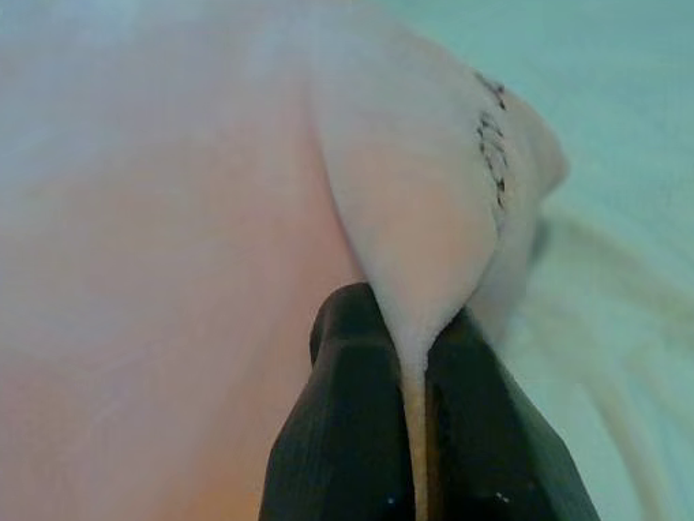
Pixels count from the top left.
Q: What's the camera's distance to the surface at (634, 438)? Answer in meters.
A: 0.209m
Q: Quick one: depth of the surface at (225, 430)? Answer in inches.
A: 3.6in
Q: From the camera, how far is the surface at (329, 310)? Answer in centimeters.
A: 7.9cm
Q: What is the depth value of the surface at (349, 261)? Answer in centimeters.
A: 10.4cm
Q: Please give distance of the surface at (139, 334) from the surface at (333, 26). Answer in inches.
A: 3.2in
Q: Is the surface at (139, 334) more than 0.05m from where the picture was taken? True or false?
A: true
